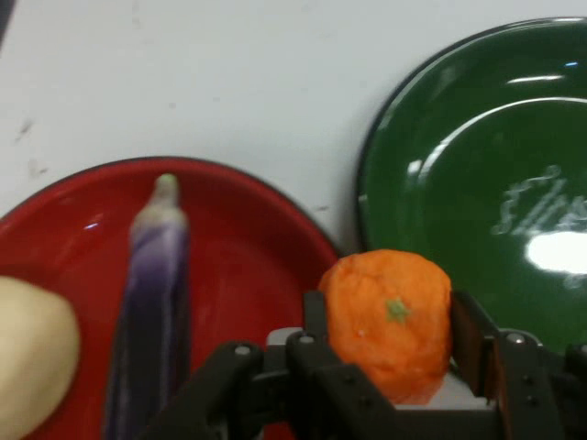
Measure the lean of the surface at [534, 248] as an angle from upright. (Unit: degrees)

89

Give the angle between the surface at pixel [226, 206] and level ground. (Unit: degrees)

56

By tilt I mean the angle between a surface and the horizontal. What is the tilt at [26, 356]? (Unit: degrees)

61

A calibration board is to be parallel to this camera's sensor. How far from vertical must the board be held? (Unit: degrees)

65

